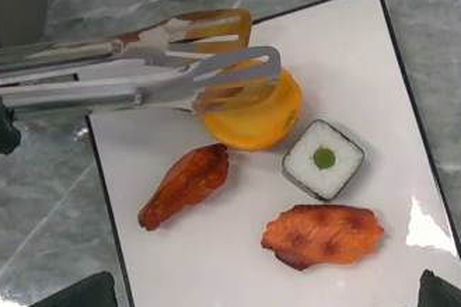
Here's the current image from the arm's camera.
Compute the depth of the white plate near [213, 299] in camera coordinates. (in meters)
0.358
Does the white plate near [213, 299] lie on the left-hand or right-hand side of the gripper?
left
